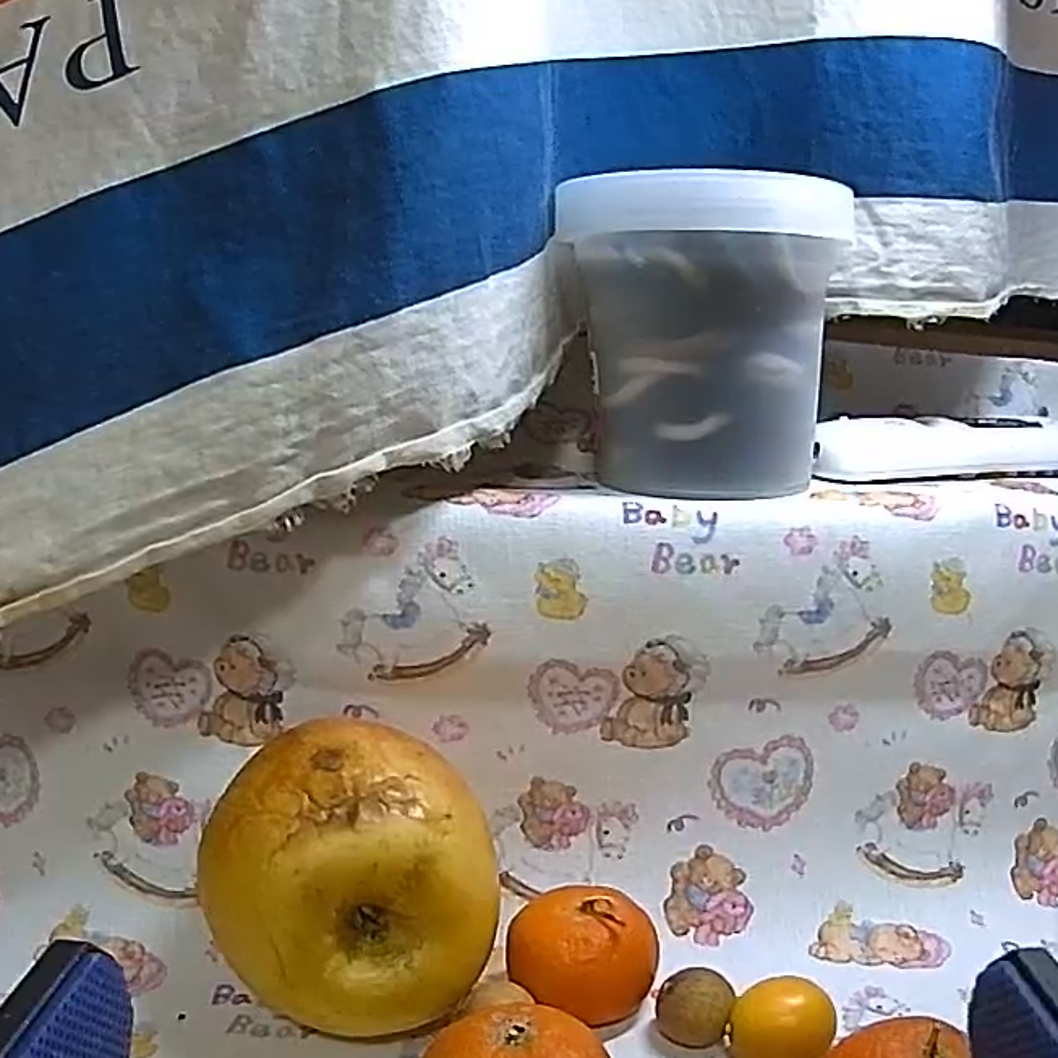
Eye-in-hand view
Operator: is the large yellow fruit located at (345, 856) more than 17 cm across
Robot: nope
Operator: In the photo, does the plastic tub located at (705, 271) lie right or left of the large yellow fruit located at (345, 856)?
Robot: right
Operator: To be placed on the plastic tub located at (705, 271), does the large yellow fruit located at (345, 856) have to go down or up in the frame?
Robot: up
